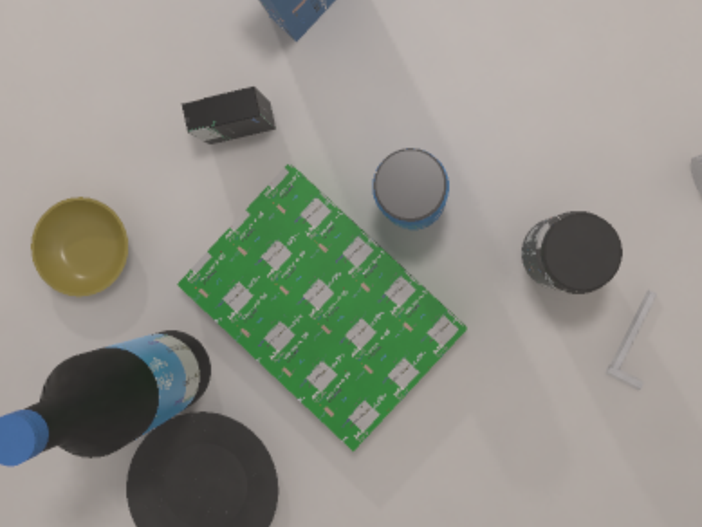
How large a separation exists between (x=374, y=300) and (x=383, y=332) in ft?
0.099

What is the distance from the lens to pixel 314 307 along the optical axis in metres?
0.742

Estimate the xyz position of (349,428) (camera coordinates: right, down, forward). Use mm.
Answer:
(-1, 148, 740)

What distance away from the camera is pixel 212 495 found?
78.2 cm

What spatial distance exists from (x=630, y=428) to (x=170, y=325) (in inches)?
17.35

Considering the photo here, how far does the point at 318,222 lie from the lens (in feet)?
2.432

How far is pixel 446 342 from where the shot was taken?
2.398 feet

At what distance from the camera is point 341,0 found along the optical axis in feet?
2.531

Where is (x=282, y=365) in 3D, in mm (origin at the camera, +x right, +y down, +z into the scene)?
(-62, 92, 745)

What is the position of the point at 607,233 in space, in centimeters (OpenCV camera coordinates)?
(19.7, -2.3, 62.3)

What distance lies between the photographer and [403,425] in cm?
76.8

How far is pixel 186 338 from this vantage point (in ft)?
2.519

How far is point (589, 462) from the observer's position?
2.468ft

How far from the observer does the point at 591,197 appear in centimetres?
75.1
